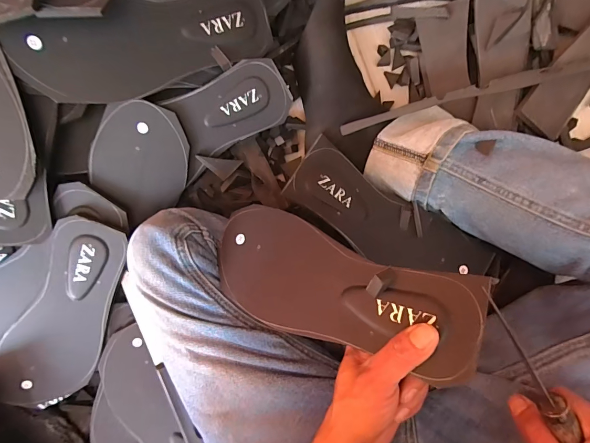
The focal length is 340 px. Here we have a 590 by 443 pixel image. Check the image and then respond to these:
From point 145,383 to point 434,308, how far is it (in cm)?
36.6

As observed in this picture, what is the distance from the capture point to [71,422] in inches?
18.20

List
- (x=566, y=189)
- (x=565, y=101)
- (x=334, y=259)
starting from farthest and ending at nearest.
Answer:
(x=565, y=101)
(x=566, y=189)
(x=334, y=259)

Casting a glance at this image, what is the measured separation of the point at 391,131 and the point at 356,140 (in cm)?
4.0

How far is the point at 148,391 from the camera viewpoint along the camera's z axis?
16.55 inches

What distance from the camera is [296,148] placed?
1.472ft

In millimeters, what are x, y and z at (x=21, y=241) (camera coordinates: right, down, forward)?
(-289, 22, 353)

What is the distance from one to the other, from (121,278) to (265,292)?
19.8 centimetres

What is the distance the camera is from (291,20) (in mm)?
422

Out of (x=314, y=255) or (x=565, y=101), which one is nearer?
(x=314, y=255)

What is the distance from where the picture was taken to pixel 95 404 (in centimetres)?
42.6

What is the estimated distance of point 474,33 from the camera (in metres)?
0.410

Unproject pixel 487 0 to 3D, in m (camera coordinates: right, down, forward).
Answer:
(0.220, -0.253, 0.394)

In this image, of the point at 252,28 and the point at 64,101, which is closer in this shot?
the point at 64,101

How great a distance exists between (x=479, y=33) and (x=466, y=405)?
1.332 ft

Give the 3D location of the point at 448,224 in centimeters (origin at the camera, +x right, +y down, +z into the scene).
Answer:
(17.9, 0.3, 39.7)

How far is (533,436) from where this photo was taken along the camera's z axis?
252 mm

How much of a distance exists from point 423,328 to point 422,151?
204 mm

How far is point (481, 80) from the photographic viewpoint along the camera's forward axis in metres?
0.407

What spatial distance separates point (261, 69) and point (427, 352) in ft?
1.064

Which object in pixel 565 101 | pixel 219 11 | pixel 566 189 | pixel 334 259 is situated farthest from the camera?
pixel 565 101

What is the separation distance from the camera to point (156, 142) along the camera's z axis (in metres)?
0.381

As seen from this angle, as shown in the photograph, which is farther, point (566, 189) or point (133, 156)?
point (133, 156)
